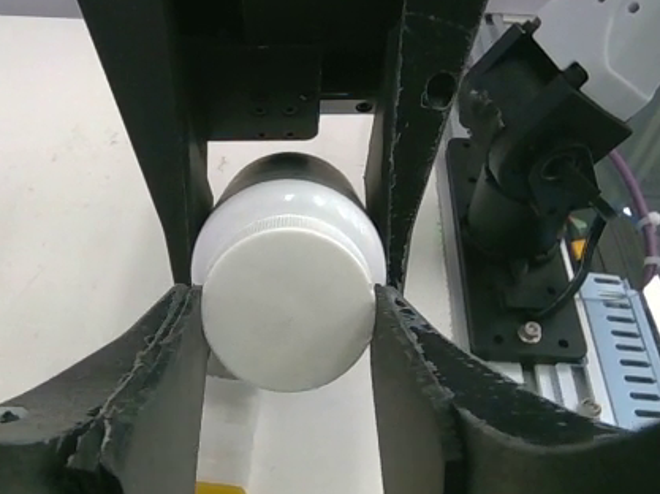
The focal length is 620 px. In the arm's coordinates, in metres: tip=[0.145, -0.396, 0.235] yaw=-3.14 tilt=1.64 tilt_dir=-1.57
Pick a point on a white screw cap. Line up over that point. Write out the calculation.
White screw cap: at (290, 309)
Where the gripper would land: (290, 301)
Offset right in the picture: about 0.000 m
Offset up in the picture: about -0.009 m
Picture right, in the arm's axes = (cos(yaw), sin(yaw)) = (cos(-3.14), sin(-3.14)) = (-1.000, -0.002)
Picture up, in the arm's axes = (-sin(yaw), cos(yaw)) = (0.002, -1.000)
Move = offset right * picture right + offset up * picture up = 0.000 * (-1.000, -0.002) + (-0.009) * (0.002, -1.000) = (0.000, 0.009) m
Goal = tip + move = (0.145, -0.396) + (0.000, 0.009) = (0.145, -0.387) m
Length of the move = sqrt(0.000^2 + 0.009^2) = 0.009 m
Lined up to begin with (within 0.02 m)? 0.009 < 0.02, so yes
